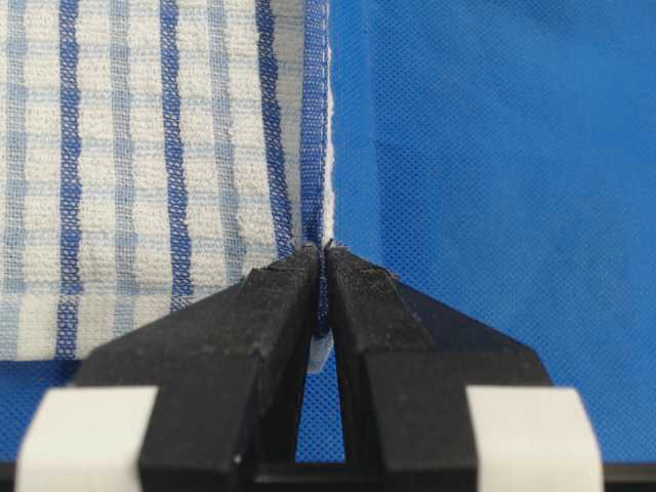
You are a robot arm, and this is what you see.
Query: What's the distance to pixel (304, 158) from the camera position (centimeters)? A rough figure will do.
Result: It's roughly 18 cm from the lens.
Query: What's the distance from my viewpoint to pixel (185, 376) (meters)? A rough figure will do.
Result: Close to 0.08 m.
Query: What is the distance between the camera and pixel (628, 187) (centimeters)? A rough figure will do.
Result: Roughly 21 cm.
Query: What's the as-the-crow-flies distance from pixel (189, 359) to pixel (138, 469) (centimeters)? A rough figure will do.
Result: About 2 cm, straight-line.
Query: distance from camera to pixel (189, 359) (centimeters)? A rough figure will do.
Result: 8 cm, roughly.
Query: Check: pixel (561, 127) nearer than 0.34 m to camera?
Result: yep
